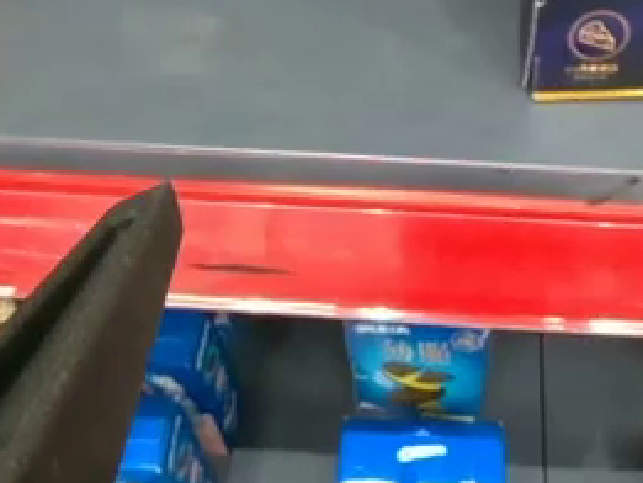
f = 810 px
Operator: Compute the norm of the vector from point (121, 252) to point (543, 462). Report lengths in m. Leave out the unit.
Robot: 0.53
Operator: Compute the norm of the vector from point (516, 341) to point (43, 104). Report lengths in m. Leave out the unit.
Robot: 0.46
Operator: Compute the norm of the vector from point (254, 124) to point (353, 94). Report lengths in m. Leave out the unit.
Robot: 0.03
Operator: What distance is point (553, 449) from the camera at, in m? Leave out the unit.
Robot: 0.58
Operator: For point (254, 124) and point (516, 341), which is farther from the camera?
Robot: point (516, 341)
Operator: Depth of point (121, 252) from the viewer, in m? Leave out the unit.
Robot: 0.11
